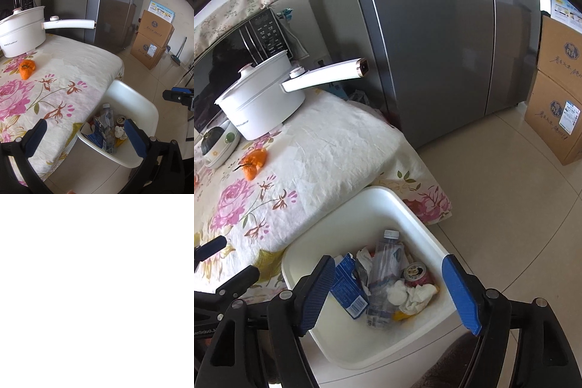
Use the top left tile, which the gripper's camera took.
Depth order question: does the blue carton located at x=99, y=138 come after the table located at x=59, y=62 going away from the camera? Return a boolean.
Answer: true
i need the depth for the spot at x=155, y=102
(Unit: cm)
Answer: 65.1
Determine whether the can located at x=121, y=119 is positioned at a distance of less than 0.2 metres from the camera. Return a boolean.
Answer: false
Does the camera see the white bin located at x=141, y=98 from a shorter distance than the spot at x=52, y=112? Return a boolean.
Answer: false
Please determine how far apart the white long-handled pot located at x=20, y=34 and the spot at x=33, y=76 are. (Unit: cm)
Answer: 17.4
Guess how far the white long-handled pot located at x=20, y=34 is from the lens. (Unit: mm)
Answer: 166
